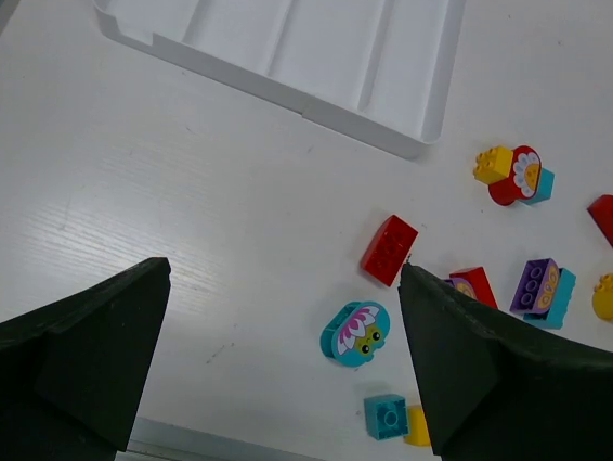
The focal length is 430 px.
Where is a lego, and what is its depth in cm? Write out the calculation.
Position in the image: (383, 411)
Edges: (383, 396), (390, 437)
Size in pixels = sqrt((390 - 383)^2 + (437 - 396)^2) = 42 px
Actual size: about 3.5 cm
Distance from the camera = focal length * actual size / size in pixels = 430 * 3.5 / 42 = 35.8 cm
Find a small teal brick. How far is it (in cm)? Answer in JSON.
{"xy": [552, 319], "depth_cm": 43.0}
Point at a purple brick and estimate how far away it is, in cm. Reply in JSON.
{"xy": [538, 283], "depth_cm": 44.5}
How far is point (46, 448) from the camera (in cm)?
8.0
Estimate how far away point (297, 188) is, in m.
0.410
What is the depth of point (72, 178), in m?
0.355
